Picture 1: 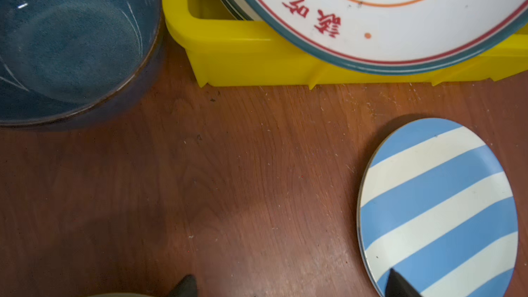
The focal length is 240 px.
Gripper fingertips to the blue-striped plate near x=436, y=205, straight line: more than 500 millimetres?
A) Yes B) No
B)
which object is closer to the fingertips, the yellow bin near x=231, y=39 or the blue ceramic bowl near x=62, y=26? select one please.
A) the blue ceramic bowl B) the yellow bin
B)
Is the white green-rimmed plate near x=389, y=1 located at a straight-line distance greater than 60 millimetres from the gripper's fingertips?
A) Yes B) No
A)
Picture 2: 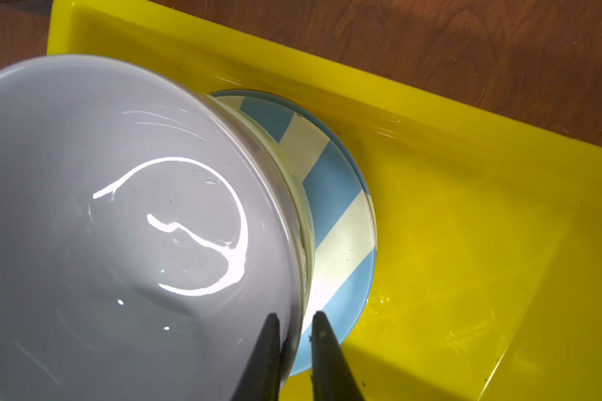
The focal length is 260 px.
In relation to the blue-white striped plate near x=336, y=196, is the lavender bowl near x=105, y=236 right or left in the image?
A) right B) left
B)
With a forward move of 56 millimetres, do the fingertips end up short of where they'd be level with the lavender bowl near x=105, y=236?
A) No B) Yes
A)
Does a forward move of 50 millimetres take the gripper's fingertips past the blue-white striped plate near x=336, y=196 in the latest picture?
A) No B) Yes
A)
